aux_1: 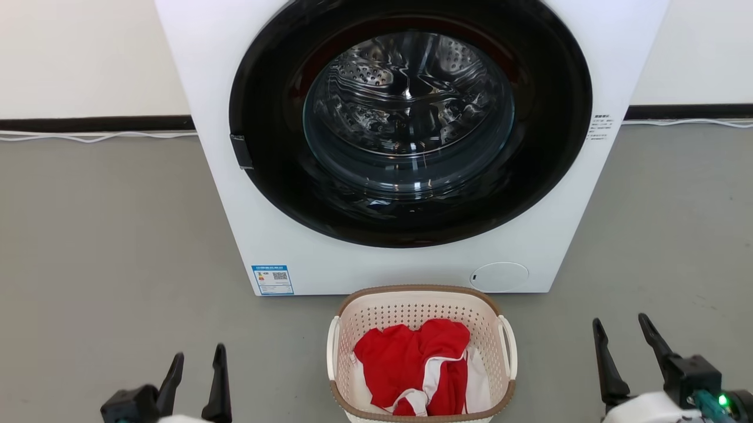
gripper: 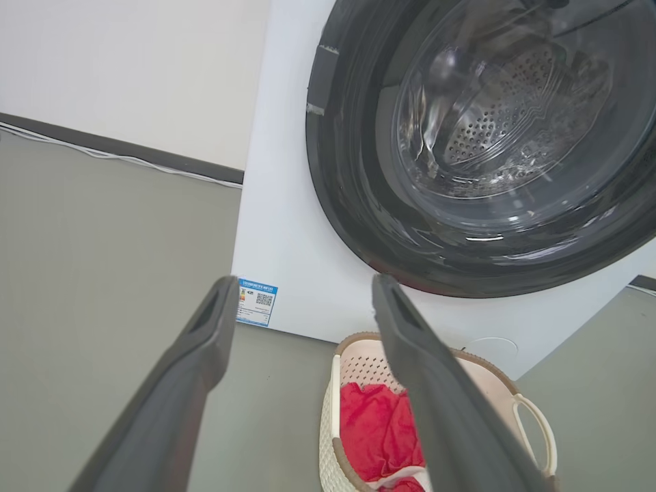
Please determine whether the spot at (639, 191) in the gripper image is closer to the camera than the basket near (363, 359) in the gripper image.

Yes

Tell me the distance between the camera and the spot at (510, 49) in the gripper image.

I'd estimate 35.9 cm.

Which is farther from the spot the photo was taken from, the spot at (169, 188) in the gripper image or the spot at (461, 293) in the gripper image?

I think the spot at (169, 188) in the gripper image.

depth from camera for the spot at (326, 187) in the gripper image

About 40.0 cm.

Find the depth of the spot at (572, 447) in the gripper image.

Approximately 61.6 cm.

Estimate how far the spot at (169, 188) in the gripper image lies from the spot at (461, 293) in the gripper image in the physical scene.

Roughly 80.2 cm.

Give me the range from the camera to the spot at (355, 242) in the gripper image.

The depth is 44.6 cm.

